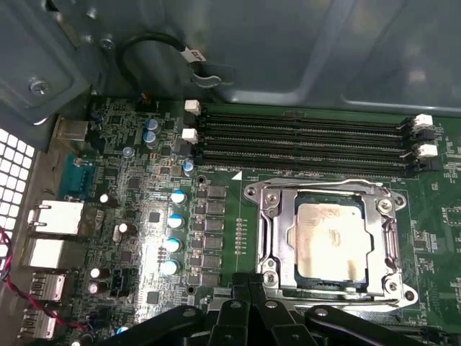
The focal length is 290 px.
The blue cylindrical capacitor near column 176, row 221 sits 167 millimeters from the camera.
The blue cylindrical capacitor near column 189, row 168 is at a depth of 177 millimeters.
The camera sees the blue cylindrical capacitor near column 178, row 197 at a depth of 171 millimeters.
